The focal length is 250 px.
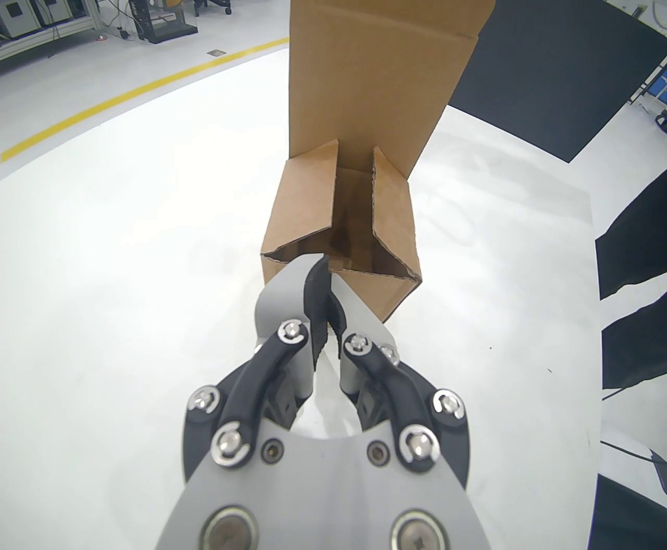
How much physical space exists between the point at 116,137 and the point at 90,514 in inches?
14.01

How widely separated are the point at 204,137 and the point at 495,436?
412 mm

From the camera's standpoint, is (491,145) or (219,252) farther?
(491,145)

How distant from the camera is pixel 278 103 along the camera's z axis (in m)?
0.355

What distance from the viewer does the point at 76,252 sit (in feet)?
0.664

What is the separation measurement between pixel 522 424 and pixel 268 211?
0.280 meters

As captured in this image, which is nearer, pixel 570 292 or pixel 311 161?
pixel 311 161

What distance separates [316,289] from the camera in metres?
0.099

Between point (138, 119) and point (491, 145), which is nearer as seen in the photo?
point (138, 119)

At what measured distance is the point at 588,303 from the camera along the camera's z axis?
0.238 metres

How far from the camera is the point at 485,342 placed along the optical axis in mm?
205

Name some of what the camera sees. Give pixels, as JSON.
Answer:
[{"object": "carton", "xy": [344, 224]}]

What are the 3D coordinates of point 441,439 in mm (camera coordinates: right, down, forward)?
(30, 42, 62)

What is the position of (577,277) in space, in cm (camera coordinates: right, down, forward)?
(27.6, -0.1, 25.5)

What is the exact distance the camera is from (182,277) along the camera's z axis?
0.204 metres

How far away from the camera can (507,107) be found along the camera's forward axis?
774 mm

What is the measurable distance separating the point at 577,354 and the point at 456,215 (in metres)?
0.176

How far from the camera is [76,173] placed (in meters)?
0.244
